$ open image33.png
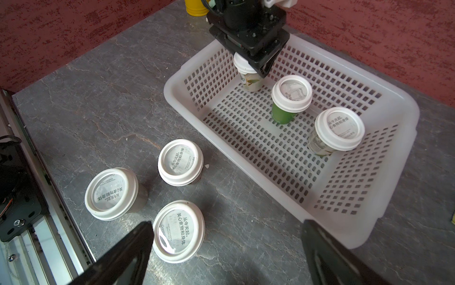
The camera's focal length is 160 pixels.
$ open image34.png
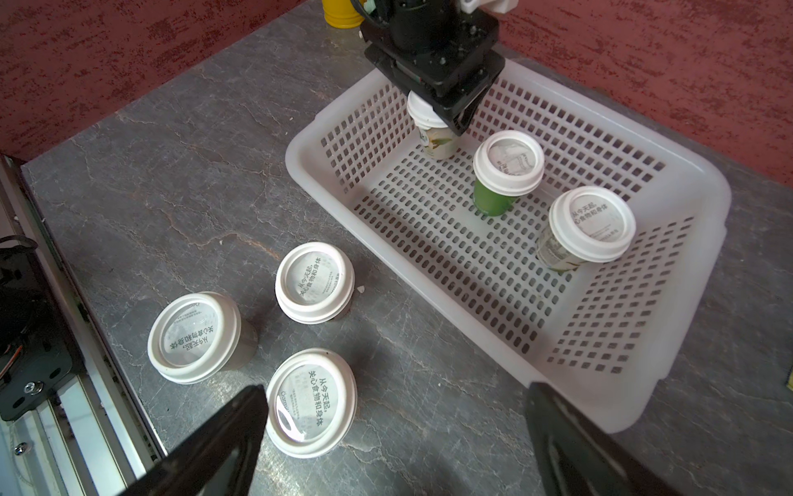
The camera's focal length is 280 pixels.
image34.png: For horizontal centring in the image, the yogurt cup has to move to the left.
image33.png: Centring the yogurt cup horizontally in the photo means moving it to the left.
